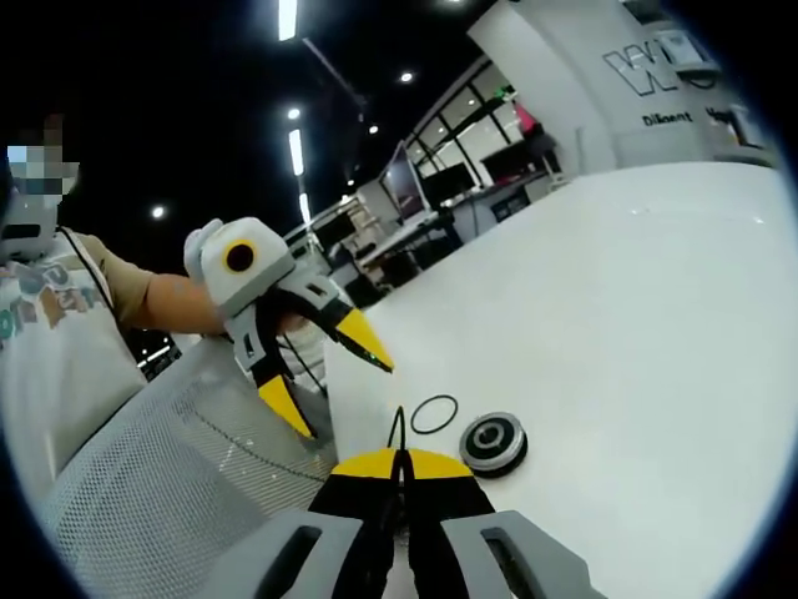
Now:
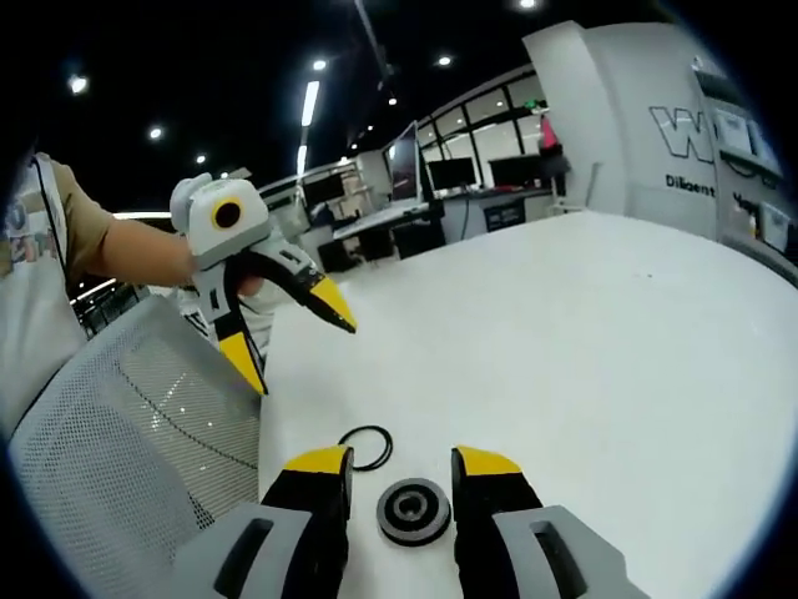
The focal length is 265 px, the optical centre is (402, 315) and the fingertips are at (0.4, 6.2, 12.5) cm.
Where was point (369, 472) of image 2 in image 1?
[440, 430]
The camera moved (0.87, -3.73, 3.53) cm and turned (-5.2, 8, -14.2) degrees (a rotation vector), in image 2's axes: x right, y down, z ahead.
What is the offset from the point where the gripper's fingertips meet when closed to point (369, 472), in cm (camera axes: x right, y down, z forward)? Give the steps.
Same point in image 1: (440, 430)
Lens distortion: too large to triangulate
Estimated depth: about 16.5 cm
Right of the camera: about -2.3 cm
Down from the camera: about 11.2 cm
Offset = (right, down, depth) - fingertips = (-2.3, 11.2, 16.5) - (0.4, 6.2, 12.5) = (-2.7, 5.0, 4.0) cm
Would the fingertips close on that exact spot? no
